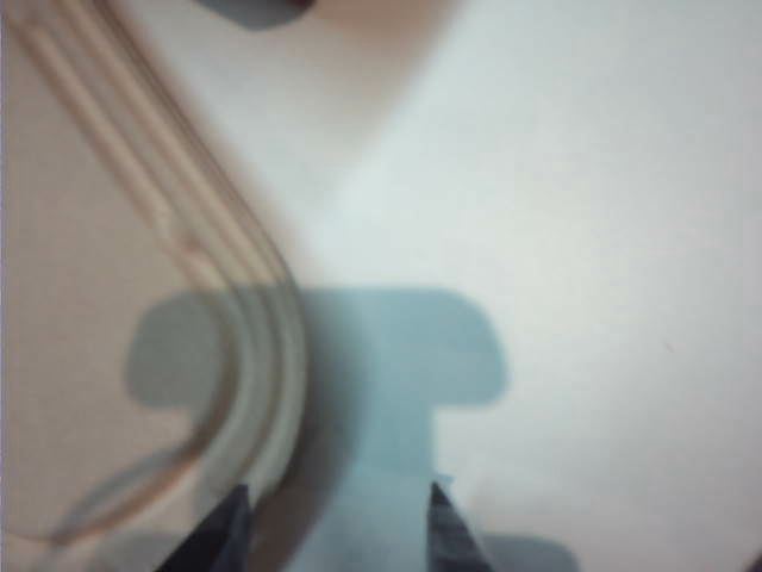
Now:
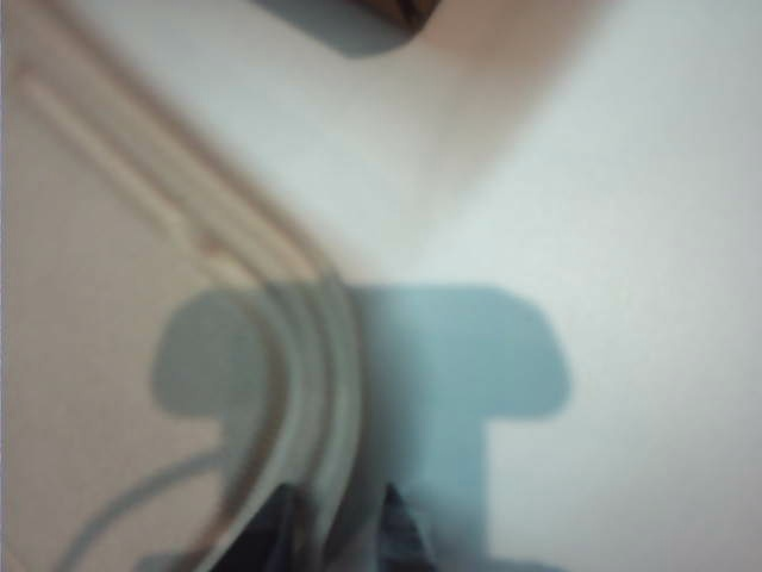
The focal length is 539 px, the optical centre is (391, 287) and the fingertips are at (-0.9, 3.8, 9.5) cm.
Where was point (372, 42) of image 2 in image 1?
[270, 17]
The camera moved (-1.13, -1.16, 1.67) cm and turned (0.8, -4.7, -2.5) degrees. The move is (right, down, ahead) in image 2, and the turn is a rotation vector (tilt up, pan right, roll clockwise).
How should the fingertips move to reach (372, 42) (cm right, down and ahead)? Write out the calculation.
Match in image 1: (270, 17)
Lens distortion: small
Without the rotation = (270, 17) rotated by (-0.8, 4.7, 2.5) degrees = (328, 26)
Disparity in x = 328 - 372 = -44 px
Pixels from centre = 328 - 391 = -63 px
Depth = (focal length × move right - pixels from centre × move ahead) / disparity = (539 × (-1.13) - (-63) × 1.67) / (-44) = (-609.07 - (-105.21)) / (-44) = -503.86 / (-44) = 11.5 cm
Right of the camera = (x - centre x) × depth / focal length = (372 - 391) × 11.5 / 539 = -0.4 cm
Down from the camera = (y - centre y) × depth / focal length = (42 - 287) × 11.5 / 539 = -5.2 cm
From the fingertips = (right, down, depth) - fingertips = (-0.4, -5.2, 11.5) - (-0.9, 3.8, 9.5) = (0.5, -9.0, 2.0) cm
Between the fingers? no
